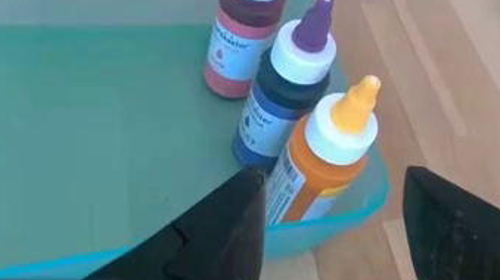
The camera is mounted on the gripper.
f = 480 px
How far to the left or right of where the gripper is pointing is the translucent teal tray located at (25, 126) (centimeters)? left 15.2 cm
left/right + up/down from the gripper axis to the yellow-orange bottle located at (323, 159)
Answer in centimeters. right 0.4 cm, down 3.1 cm
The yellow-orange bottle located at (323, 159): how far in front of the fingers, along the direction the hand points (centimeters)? 8.4 cm
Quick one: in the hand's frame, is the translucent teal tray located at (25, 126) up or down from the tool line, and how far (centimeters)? down 4.0 cm
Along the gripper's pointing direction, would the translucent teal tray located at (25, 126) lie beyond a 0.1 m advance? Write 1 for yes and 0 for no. 1
